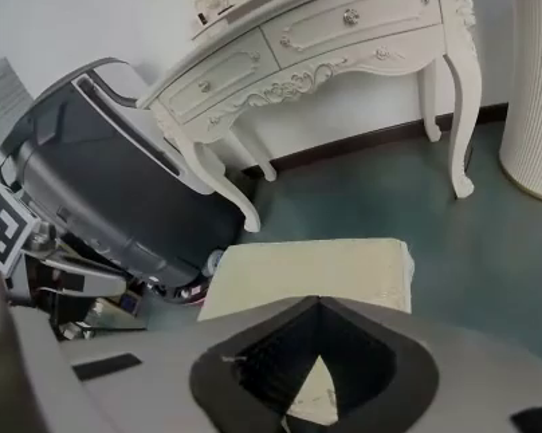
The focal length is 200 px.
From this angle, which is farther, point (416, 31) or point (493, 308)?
point (493, 308)

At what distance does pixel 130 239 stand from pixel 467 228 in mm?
1203

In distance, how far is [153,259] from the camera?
800 mm

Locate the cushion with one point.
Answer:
(315, 268)

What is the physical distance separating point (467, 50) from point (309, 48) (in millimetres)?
378

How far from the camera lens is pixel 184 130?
653 millimetres

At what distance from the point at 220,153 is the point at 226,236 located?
519mm

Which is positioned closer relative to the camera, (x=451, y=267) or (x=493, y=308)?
(x=493, y=308)

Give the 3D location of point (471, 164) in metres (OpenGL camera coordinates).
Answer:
(0.839, 0.213, -0.580)

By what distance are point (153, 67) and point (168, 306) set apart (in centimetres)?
134.2

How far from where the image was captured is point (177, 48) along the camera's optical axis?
2.527 ft

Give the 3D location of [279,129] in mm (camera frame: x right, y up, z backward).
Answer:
(35, 467, -1038)

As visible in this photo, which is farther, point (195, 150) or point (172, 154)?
point (172, 154)

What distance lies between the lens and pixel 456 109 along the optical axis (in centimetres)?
36.1

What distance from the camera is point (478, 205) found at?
50.2 centimetres

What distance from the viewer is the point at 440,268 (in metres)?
0.51

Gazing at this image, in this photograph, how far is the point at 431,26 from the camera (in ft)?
0.75

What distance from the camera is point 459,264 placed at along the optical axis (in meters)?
0.47
